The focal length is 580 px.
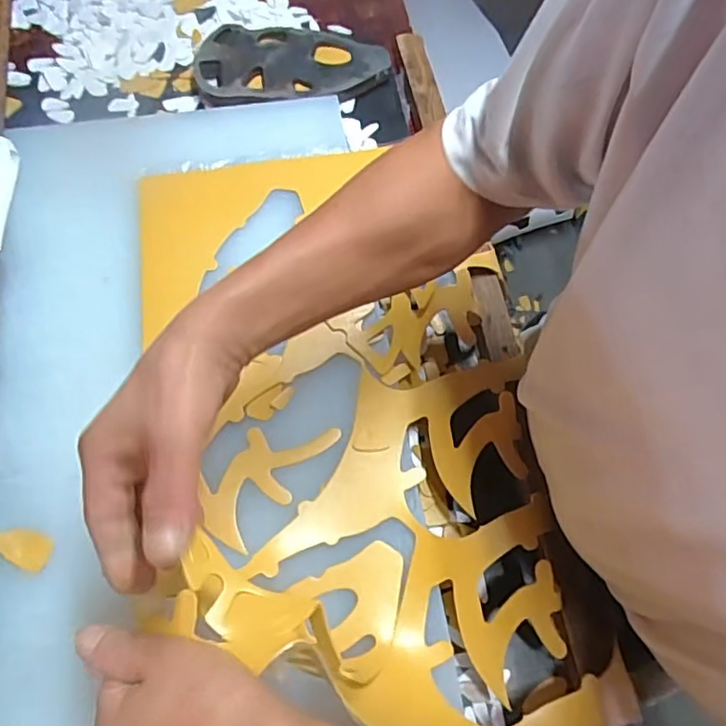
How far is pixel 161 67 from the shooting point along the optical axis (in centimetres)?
73.8

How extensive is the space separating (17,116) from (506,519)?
2.330ft

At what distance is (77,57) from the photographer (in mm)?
748

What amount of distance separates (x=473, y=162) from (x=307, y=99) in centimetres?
40.5

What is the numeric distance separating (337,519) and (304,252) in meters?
0.238

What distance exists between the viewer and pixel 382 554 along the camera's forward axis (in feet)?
1.564

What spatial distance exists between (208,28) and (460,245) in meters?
0.584

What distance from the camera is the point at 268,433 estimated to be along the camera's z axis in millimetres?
516

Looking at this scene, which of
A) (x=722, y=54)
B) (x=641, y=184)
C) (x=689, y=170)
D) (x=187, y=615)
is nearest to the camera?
(x=722, y=54)

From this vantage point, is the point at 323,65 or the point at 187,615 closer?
the point at 187,615

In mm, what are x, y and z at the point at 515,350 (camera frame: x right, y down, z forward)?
(148, -12, 565)

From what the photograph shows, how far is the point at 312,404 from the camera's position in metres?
0.526

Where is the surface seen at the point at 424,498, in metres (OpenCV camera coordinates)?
(0.055, 0.121, 0.520)

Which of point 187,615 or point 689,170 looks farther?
point 187,615

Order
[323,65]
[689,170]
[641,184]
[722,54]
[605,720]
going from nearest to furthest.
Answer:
1. [722,54]
2. [689,170]
3. [641,184]
4. [605,720]
5. [323,65]

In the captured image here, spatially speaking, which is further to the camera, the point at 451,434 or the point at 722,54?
the point at 451,434

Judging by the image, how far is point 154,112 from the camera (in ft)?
2.280

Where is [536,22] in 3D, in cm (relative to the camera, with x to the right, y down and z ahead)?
(8.3, -16.3, 27.8)

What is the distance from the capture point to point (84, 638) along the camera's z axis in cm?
33.8

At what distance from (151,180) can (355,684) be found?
52.3cm

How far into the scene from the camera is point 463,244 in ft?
1.260

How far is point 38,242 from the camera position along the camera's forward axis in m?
0.591

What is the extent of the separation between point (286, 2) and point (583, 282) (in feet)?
2.245
